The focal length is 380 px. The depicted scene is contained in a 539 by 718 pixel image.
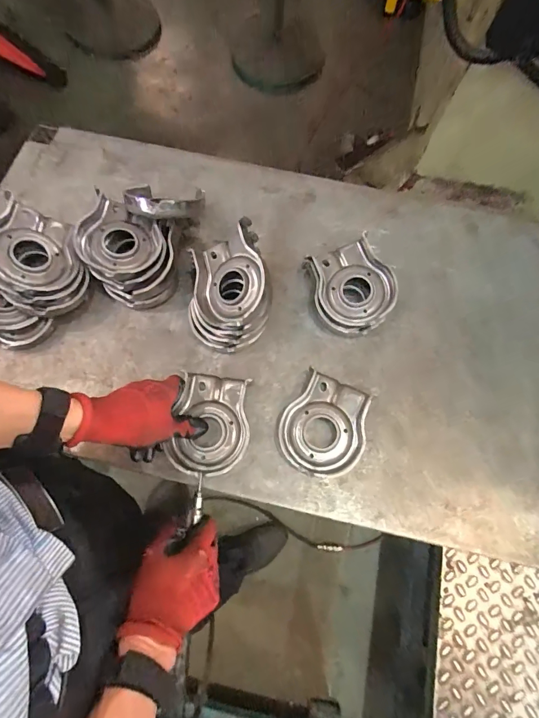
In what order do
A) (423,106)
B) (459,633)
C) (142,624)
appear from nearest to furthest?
(142,624), (459,633), (423,106)

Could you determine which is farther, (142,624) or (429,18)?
(429,18)

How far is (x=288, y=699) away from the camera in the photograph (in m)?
0.979

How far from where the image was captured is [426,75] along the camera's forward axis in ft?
4.292

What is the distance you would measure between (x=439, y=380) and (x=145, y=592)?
419 mm

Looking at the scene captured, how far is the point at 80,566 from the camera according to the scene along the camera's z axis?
335 millimetres

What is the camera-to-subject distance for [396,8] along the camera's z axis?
1.228 metres

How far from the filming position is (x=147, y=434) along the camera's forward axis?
396mm

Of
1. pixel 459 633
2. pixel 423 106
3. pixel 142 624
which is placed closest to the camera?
pixel 142 624

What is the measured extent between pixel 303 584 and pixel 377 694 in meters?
0.325

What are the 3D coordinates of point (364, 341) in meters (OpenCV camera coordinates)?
(0.131, -0.025, 0.522)

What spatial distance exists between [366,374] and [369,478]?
13.4 centimetres

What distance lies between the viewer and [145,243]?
502 mm

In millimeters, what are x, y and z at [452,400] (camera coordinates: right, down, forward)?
(237, 54, 490)

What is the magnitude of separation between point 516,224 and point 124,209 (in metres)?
0.579

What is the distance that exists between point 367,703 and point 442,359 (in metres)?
1.024

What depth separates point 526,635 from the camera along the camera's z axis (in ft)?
2.593

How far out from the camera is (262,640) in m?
1.004

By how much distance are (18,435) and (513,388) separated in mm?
553

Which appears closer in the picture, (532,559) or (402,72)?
(532,559)

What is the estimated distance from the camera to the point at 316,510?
1.484 ft

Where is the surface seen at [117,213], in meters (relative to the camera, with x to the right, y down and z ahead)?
(-0.206, -0.197, 0.513)

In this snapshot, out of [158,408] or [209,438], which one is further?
[209,438]
